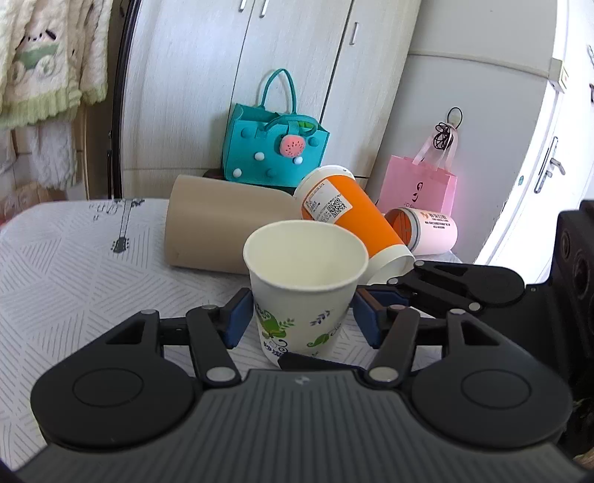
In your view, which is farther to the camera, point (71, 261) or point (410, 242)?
point (410, 242)

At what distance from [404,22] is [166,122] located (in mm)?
1019

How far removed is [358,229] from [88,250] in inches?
9.83

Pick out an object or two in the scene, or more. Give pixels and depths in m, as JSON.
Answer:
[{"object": "white patterned counter", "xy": [67, 282], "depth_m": 0.159}, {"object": "pink canister", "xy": [427, 234], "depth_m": 0.312}, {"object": "beige cylindrical tumbler", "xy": [223, 230], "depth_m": 0.194}]

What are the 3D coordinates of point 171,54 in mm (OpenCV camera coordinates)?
(-377, -513, 632)

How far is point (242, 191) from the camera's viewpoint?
0.213 metres

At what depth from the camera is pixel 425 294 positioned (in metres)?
0.156

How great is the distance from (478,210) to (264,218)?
2.702 ft

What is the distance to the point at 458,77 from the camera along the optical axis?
0.785 m

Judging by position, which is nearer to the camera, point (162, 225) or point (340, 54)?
point (162, 225)

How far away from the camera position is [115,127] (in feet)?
1.674

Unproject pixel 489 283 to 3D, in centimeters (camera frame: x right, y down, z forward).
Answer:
(12.0, 3.4, 14.3)

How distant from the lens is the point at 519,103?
0.580 meters

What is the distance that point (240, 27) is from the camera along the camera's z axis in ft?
2.198

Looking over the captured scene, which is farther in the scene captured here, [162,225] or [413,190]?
[413,190]

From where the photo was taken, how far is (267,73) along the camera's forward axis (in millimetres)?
798

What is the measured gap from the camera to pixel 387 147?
1.171 m

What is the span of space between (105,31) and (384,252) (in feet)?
2.787
